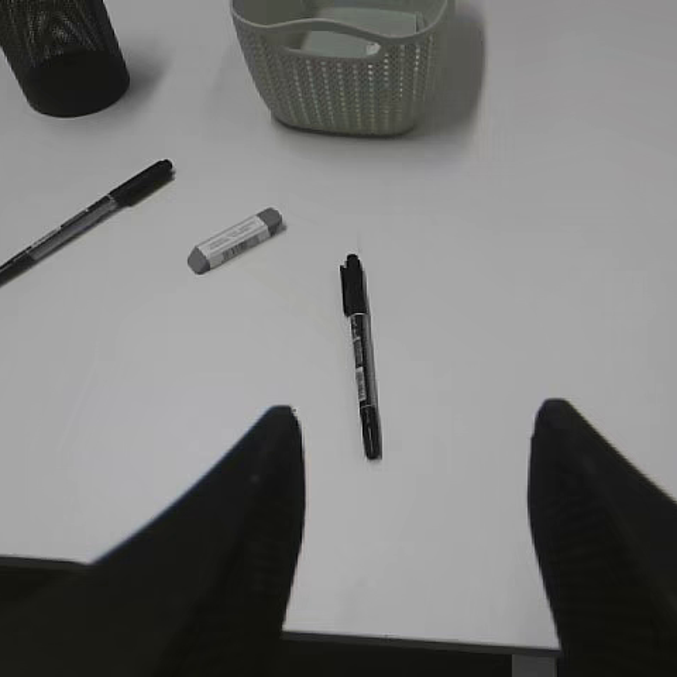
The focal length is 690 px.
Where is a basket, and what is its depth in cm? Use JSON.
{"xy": [373, 92], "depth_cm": 48.3}
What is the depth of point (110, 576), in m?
0.072
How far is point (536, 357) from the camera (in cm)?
40.5
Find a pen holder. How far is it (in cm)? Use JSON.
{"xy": [59, 43], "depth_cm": 48.9}
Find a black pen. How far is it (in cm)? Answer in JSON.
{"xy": [350, 274], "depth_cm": 43.0}
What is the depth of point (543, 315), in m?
0.425
